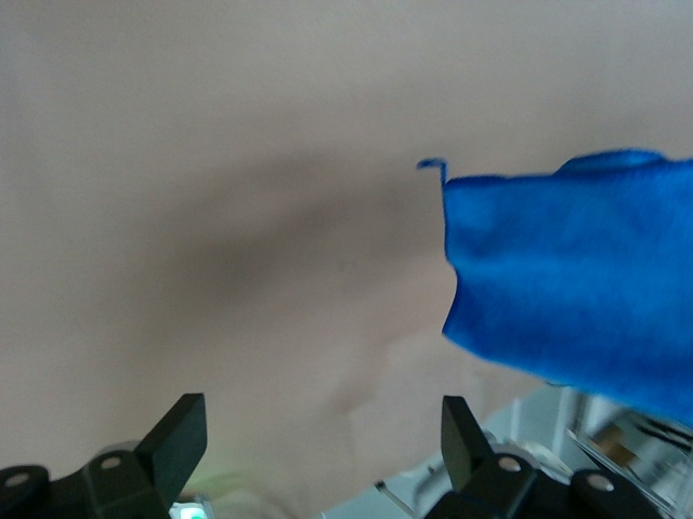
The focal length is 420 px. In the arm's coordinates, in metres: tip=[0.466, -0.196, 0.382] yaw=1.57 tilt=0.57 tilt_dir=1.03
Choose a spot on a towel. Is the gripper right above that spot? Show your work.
Towel: at (574, 271)
Going straight down, the gripper lands at: (177, 213)
Gap right in the image ~ 0.198 m
Gap up in the image ~ 0.011 m (as if seen from straight overhead; perspective puts the point's pixel below the landing spot)
Image right, in the arm's axes = (cos(yaw), sin(yaw)) = (cos(1.57), sin(1.57)) = (0.001, 1.000)
Image up, in the arm's axes = (-sin(yaw), cos(yaw)) = (-1.000, 0.001)
Move = gap right * image right + gap up * image up = 0.198 * (0.001, 1.000) + 0.011 * (-1.000, 0.001) = (-0.011, 0.198) m
Target = tip + move = (0.466, -0.196) + (-0.011, 0.198) = (0.455, 0.002) m
Length of the move = sqrt((-0.011)**2 + 0.198**2) = 0.198 m
Lined up (within 0.02 m)? 0.198 >= 0.02, so no
